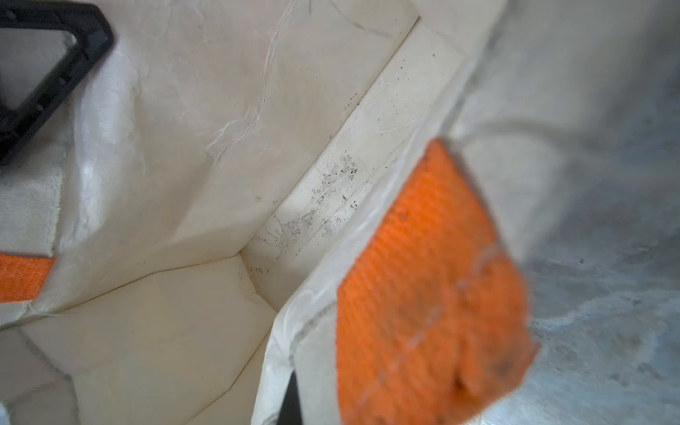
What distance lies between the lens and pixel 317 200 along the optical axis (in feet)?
1.00

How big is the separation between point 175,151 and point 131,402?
17.7 centimetres

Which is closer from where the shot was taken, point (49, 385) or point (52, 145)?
point (52, 145)

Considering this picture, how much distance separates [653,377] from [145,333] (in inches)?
14.22

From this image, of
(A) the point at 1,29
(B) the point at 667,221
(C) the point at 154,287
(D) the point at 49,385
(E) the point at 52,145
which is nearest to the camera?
(A) the point at 1,29

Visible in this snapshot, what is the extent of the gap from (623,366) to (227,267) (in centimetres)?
35.2

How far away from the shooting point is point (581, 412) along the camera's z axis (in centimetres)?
21.8

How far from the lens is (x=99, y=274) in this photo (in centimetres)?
19.4

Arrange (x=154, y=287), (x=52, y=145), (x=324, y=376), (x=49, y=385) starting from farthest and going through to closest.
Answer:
1. (x=154, y=287)
2. (x=49, y=385)
3. (x=52, y=145)
4. (x=324, y=376)

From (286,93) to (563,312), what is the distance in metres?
0.25

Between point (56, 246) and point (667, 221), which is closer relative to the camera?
point (56, 246)

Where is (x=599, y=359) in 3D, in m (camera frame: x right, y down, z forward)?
(0.177, 0.094, 0.215)

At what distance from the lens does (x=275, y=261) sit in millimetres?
328

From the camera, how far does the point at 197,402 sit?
247mm

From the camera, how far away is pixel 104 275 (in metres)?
0.20

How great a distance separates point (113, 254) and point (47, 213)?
5.4 centimetres

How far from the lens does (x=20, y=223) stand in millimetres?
136

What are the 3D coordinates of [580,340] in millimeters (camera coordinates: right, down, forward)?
(170, 84, 221)

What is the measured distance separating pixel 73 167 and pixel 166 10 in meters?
0.09

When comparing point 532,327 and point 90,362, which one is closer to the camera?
point 90,362

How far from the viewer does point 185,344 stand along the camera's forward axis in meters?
0.26

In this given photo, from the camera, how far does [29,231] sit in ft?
0.46

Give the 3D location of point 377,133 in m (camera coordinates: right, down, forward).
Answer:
(0.034, -0.068, 0.279)
